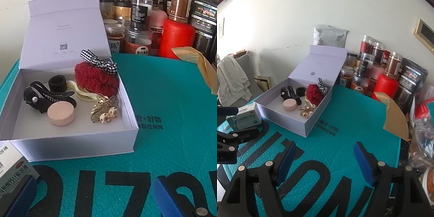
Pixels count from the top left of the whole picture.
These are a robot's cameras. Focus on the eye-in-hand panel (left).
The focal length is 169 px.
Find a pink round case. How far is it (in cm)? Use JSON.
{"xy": [61, 115], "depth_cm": 30.5}
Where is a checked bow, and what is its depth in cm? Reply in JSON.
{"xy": [99, 63], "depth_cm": 33.4}
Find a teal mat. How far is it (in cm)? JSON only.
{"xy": [180, 122], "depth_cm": 32.3}
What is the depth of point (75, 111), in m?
0.341
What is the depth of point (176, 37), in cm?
39.0
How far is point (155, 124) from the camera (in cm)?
32.1
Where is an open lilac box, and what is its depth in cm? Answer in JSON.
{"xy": [68, 141], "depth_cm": 24.0}
